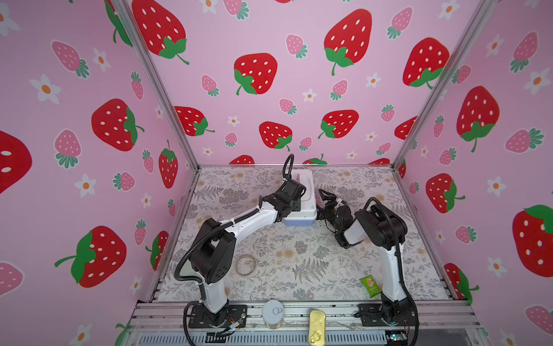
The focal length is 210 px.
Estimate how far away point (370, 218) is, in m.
0.626
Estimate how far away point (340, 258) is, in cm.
89.5
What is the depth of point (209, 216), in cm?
103.4
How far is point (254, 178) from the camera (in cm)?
118.2
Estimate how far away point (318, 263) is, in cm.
88.3
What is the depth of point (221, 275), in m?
0.512
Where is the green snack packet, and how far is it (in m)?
(372, 289), 0.801 m
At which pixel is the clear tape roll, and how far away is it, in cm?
(245, 264), 88.2 cm
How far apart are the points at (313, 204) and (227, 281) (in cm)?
47.0
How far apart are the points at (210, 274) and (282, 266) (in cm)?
44.9
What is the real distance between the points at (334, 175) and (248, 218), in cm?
76.2
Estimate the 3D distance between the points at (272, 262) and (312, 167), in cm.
60.3
